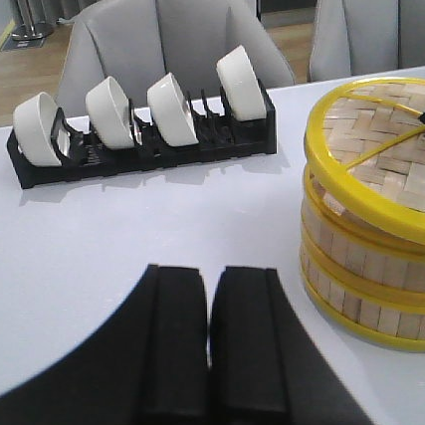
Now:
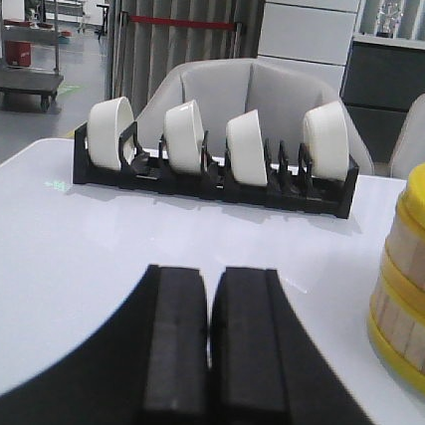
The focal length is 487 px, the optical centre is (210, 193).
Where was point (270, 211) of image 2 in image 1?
[207, 166]
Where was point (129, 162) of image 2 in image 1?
[67, 154]
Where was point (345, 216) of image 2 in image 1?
[274, 151]
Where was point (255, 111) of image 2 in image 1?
[168, 76]
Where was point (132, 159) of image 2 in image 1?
[69, 147]
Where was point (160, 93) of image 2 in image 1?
[72, 49]
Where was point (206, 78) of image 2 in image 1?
[113, 20]
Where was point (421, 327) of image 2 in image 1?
[336, 285]
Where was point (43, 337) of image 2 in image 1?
hidden
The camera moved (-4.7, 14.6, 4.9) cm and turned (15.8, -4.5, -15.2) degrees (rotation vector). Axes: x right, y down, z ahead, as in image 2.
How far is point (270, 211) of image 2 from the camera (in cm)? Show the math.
Same point in image 1: (207, 166)
Lens distortion: small
With the camera's turn undone = (207, 166) rotated by (-15.8, 4.5, 15.2) degrees = (235, 306)
Shift in y = 306 - 211 = 95 px
Pixels from centre = 306 - 193 = 113 px
Depth = (focal length × move down - pixels from centre × move ahead) / shift = (487 × 14.6 - 113 × 4.9) / 95 = (7110.2 - 553.7) / 95 = 6556.5 / 95 = 69.0 cm
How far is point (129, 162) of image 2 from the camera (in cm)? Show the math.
Same point in image 1: (67, 154)
Lens distortion: small
With the camera's turn undone = (67, 154) rotated by (-15.8, 4.5, 15.2) degrees = (104, 256)
Shift in y = 256 - 162 = 94 px
Pixels from centre = 256 - 193 = 63 px
Depth = (focal length × move down - pixels from centre × move ahead) / shift = (487 × 14.6 - 63 × 4.9) / 94 = (7110.2 - 308.7) / 94 = 6801.5 / 94 = 72.4 cm
